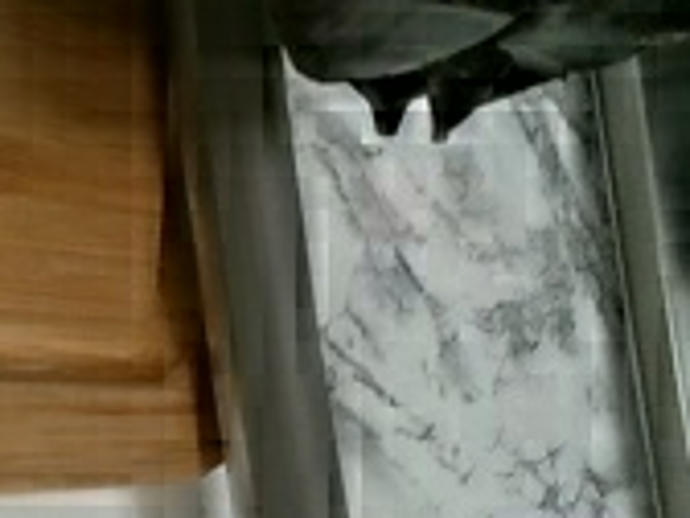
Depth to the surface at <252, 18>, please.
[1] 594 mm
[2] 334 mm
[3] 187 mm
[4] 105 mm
3
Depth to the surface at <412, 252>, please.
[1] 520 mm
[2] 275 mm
2
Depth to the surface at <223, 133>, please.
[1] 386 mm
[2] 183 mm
2
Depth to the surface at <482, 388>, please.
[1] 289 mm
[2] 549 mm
1
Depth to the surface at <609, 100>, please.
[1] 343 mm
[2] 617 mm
1
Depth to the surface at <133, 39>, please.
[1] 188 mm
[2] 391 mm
1
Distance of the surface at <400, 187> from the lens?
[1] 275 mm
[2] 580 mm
1
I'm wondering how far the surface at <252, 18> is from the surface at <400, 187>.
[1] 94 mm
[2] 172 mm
1
